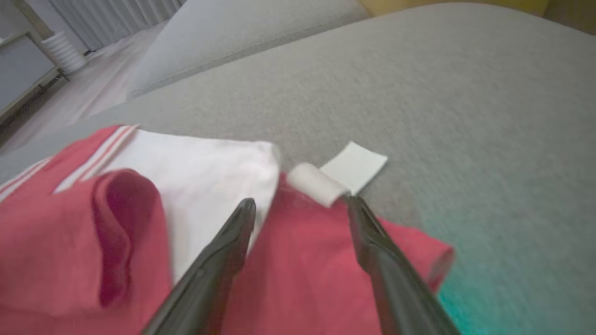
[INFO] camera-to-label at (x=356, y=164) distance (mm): 127
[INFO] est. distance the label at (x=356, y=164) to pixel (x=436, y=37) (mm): 172
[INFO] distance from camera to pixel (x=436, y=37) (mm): 203
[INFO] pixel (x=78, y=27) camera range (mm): 2662
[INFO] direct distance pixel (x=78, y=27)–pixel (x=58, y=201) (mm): 4171
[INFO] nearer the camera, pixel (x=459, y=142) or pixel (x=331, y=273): pixel (x=331, y=273)
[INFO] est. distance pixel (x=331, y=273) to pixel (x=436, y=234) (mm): 49
